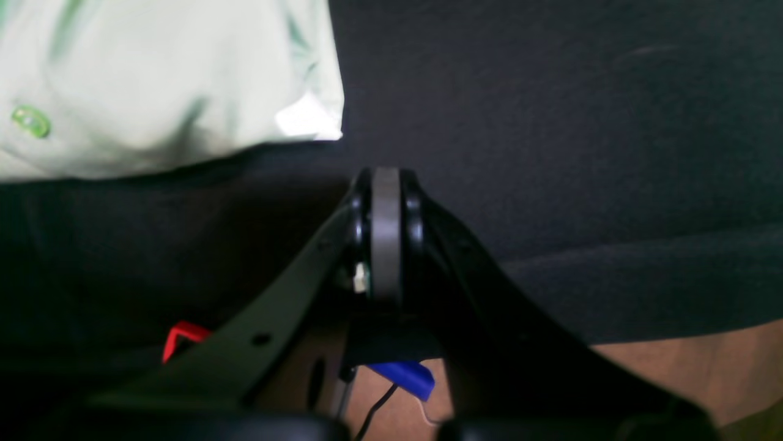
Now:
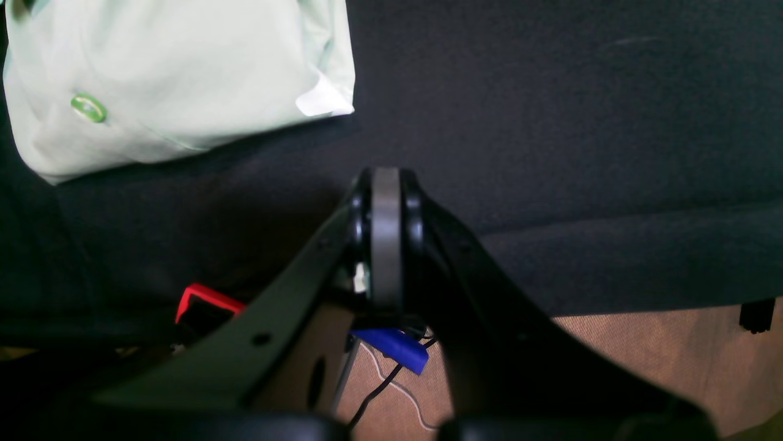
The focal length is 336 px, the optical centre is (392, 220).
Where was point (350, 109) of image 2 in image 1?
[337, 134]
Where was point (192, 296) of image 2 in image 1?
[178, 337]
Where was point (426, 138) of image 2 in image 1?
[425, 161]
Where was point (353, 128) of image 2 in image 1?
[343, 152]
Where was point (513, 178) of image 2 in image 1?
[522, 202]
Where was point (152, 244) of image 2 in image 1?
[133, 280]
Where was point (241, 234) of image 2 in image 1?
[229, 269]
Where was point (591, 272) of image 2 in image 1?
[608, 299]
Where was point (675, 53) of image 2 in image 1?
[699, 62]
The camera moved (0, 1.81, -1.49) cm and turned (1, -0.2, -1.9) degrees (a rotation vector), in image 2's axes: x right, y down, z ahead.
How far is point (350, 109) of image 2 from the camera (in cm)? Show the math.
Match in image 1: (337, 134)
Lens distortion: small
Without the rotation = (337, 134) rotated by (-1, 0.2, 1.9) degrees = (341, 139)
Disparity in y = 139 - 109 = 30 px
Pixels from centre = 139 - 220 = -81 px
Depth = (focal length * move down - pixels from centre * move ahead) / disparity = (336 * 1.81 - (-81) * (-1.49)) / 30 = (608.16 - 120.69) / 30 = 487.47 / 30 = 16.2 cm
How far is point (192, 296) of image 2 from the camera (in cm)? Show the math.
Match in image 1: (178, 337)
Lens distortion: small
Without the rotation = (178, 337) rotated by (-1, 0.2, 1.9) degrees = (174, 336)
Disparity in y = 336 - 296 = 40 px
Pixels from centre = 336 - 220 = 116 px
Depth = (focal length * move down - pixels from centre * move ahead) / disparity = (336 * 1.81 - 116 * (-1.49)) / 40 = (608.16 - (-172.84)) / 40 = 781 / 40 = 19.5 cm
